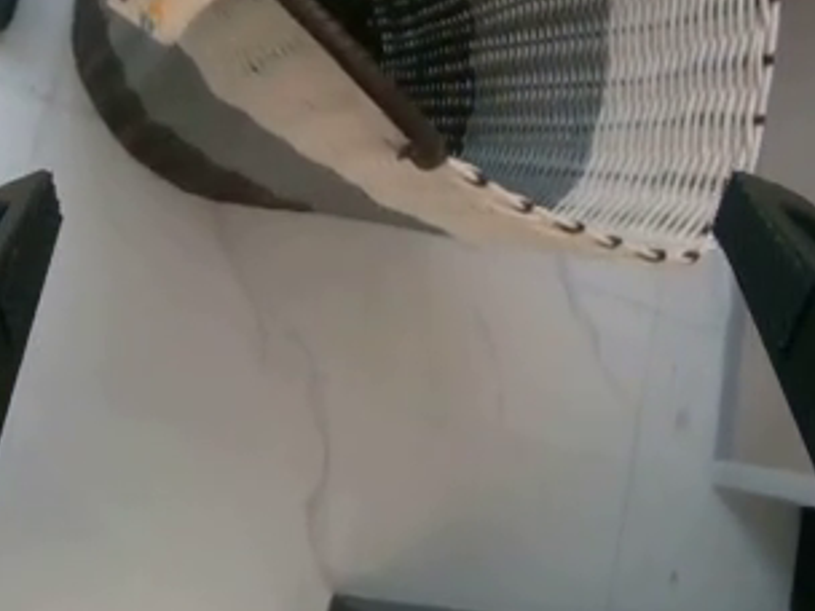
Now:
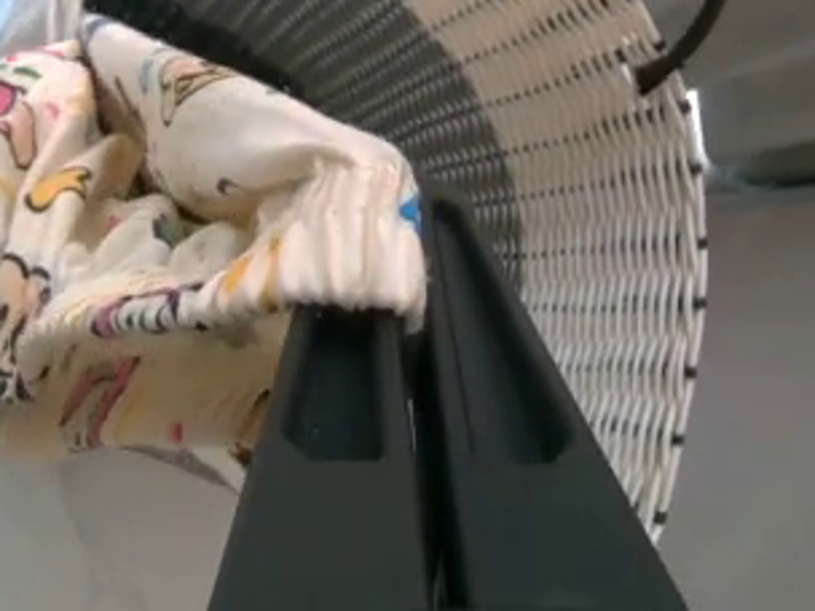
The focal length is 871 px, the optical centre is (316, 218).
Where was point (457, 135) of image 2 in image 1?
out of view
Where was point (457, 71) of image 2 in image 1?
out of view
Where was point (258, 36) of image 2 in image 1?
out of view
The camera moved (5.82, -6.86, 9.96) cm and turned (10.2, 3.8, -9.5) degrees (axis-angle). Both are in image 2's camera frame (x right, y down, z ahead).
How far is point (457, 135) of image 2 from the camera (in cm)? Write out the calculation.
Same point in image 1: out of view, so can't triangulate
Depth by eye ≈ 71.4 cm
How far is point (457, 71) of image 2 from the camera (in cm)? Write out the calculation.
Same point in image 1: out of view, so can't triangulate
Depth by eye ≈ 68.3 cm
